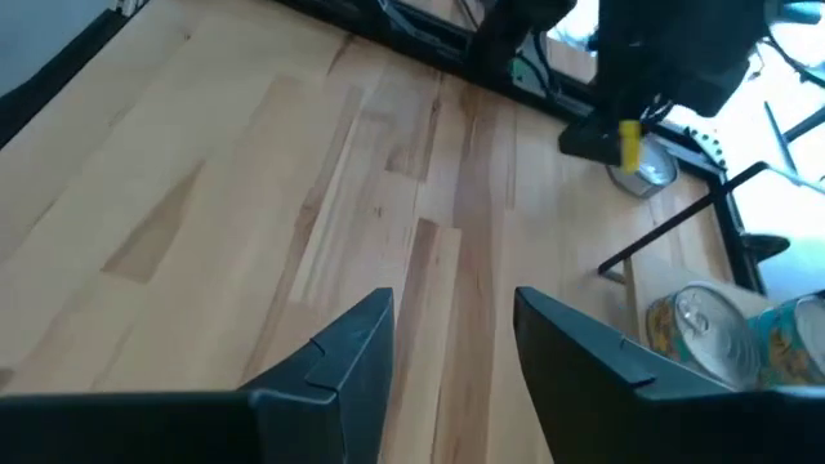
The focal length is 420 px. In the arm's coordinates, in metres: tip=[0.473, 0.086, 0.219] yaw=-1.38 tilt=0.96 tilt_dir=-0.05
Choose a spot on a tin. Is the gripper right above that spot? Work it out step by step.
Tin: pixel (700, 334)
Going straight down, the gripper lands at: (332, 423)
Error right in the image ≈ 0.280 m
Error up in the image ≈ 0.070 m
Image right, in the arm's axes = (cos(yaw), sin(yaw)) = (cos(-1.38), sin(-1.38)) = (0.190, -0.982)
Image up, in the arm's axes = (-sin(yaw), cos(yaw)) = (0.982, 0.190)
Move = error right · image right + error up · image up = 0.280 · (0.190, -0.982) + 0.070 · (0.982, 0.190) = (0.122, -0.262) m
Goal = tip + move = (0.473, 0.086) + (0.122, -0.262) = (0.595, -0.176) m
Distance to move = √(0.122² + (-0.262)²) = 0.289 m
Lined up (within 0.02 m)? 0.289 ≥ 0.02, so no
